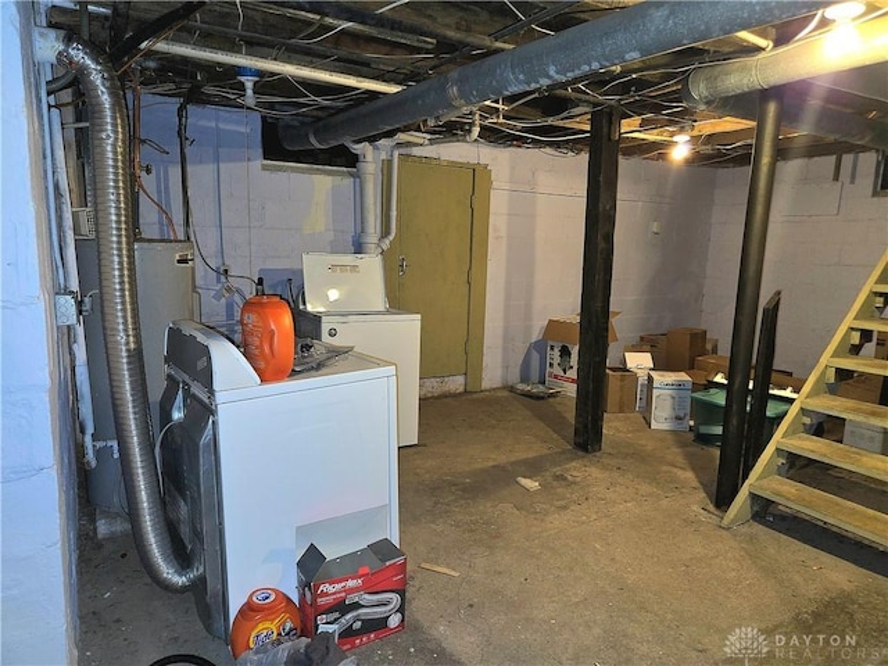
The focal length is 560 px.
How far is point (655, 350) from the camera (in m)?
5.363
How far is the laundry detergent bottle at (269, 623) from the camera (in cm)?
168.9
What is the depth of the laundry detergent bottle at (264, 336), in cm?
167.8
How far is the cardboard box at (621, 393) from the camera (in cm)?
440.6
